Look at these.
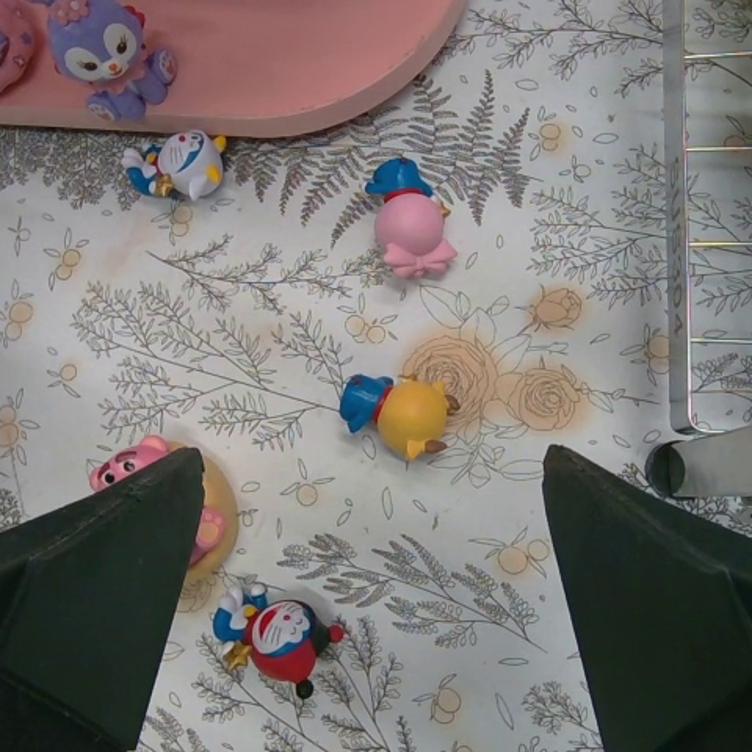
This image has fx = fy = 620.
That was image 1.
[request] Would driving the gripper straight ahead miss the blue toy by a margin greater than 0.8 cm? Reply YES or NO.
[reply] YES
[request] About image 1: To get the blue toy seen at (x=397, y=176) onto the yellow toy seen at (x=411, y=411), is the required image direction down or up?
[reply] Down
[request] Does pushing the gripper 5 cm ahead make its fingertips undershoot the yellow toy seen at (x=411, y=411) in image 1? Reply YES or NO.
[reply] YES
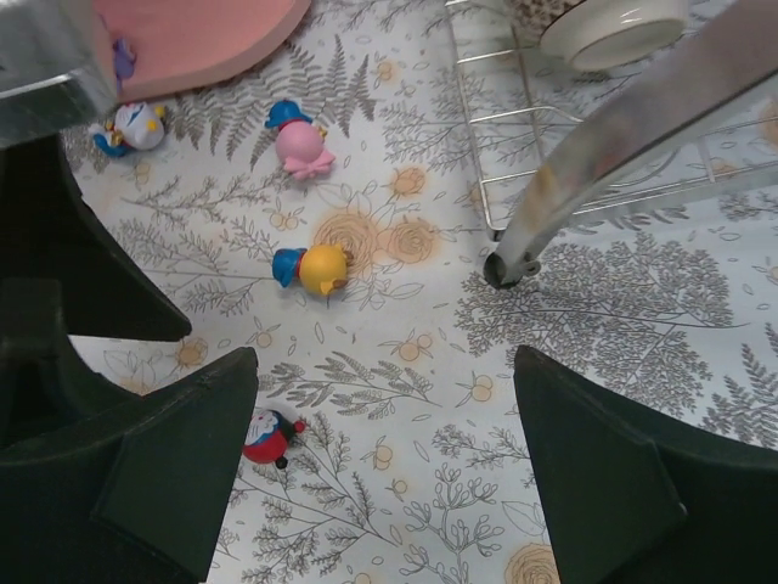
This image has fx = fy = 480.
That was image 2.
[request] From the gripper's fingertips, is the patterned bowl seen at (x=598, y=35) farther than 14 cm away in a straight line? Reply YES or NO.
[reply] YES
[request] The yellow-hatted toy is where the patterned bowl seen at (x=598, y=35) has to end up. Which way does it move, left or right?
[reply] Left
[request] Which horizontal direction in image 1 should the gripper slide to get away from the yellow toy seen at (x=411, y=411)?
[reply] Left
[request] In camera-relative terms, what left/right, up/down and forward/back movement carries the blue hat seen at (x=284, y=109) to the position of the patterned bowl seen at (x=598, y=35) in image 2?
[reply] 16.1 cm right, 0.3 cm up and 8.0 cm back
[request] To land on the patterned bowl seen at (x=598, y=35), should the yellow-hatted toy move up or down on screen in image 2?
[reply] Up
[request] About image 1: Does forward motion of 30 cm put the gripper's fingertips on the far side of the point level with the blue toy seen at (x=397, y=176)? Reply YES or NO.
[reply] YES
